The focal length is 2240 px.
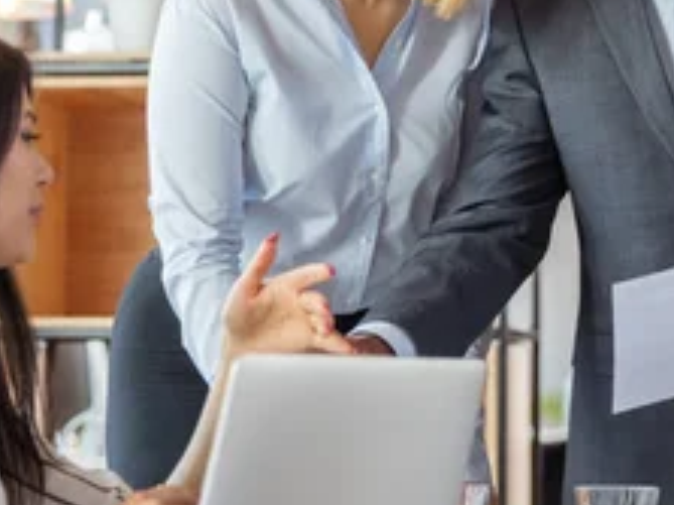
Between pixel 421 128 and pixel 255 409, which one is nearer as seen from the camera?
pixel 255 409

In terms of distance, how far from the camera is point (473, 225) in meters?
2.16

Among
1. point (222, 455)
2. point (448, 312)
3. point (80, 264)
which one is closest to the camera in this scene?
point (222, 455)

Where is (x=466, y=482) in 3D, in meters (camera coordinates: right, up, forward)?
(0.10, -0.18, 1.73)

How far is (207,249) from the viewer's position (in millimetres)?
2021

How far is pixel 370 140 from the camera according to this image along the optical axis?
7.13ft

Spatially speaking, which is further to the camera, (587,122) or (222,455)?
(587,122)

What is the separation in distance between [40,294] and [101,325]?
35 centimetres

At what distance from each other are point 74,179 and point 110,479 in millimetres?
3368

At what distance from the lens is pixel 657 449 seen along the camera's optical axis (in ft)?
6.82

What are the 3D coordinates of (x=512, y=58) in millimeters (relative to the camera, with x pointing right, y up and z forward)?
(176, 195, 2247)

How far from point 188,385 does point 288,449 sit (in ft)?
2.77

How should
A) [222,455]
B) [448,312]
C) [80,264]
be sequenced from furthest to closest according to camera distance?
1. [80,264]
2. [448,312]
3. [222,455]

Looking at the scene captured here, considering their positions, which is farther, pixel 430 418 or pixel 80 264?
pixel 80 264

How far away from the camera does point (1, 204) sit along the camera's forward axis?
62.8 inches

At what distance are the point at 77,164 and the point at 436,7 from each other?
2.97 m

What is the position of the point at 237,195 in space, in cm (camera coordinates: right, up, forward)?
(-9, 5, 209)

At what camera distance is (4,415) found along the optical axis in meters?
1.72

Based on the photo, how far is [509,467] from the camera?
213 inches

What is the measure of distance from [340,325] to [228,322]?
424 mm

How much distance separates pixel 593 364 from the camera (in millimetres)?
2129

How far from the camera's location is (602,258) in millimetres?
2173

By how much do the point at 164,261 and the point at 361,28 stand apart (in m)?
0.32
